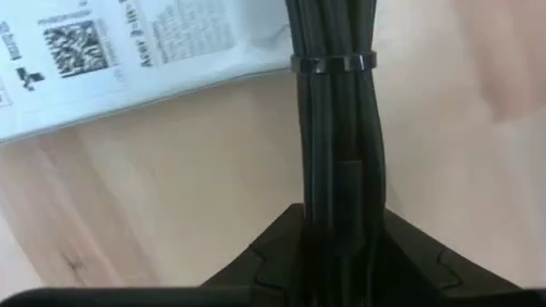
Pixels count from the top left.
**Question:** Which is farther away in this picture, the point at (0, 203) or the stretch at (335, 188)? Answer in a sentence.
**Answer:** As for the point at (0, 203) and the stretch at (335, 188), the farther away is the point at (0, 203).

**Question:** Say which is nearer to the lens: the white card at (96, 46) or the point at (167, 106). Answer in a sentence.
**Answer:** Between the point at (167, 106) and the white card at (96, 46), the nearer to the camera turns out to be the white card at (96, 46).

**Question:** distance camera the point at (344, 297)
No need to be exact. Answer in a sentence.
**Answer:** The camera depth at the point at (344, 297) is 8cm.

